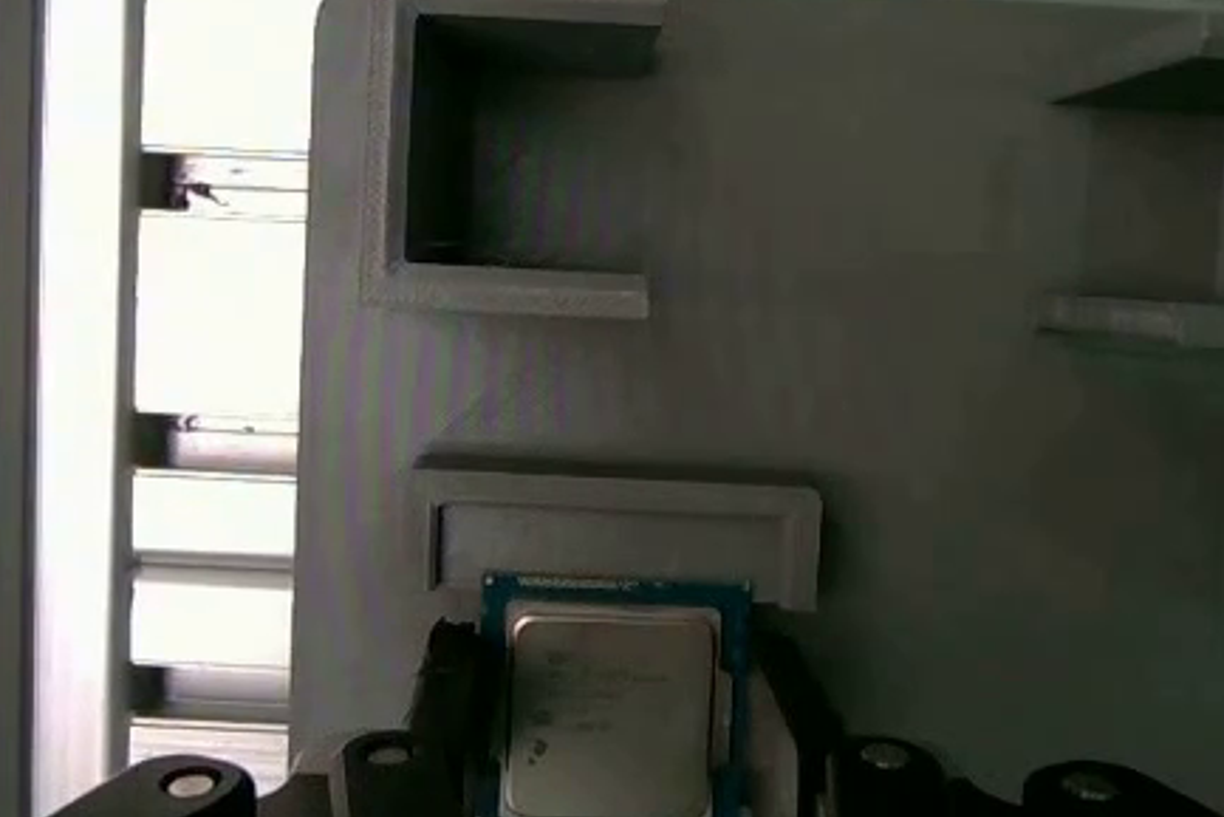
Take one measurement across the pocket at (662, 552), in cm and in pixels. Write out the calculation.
Real span: about 5.6 cm
Edge pixels: (416, 539), (817, 561)
Apparent span = sqrt((817 - 416)^2 + (561 - 539)^2) = 402 px
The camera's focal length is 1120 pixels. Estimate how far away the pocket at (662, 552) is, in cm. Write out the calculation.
Depth = focal length * real span / apparent span = 1120 * 5.6 / 402 = 15.6 cm
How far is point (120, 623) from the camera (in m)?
0.176
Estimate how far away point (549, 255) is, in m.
0.164
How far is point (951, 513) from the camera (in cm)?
16.7
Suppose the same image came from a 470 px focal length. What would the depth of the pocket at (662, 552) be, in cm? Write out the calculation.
Depth = focal length * real span / apparent span = 470 * 5.6 / 402 = 6.5 cm
